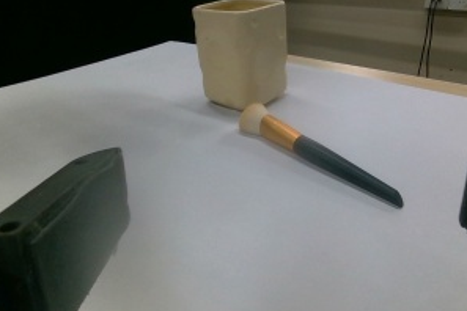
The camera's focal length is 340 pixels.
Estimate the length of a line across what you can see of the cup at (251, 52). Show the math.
Physical span ≈ 9.7 cm
Edges: (199, 55), (287, 51)
Span in pixels = √((287 − 199)² + (55 − 51)²) = 88 px
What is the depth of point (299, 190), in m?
0.255
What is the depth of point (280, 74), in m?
0.389
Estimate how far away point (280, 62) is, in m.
0.383
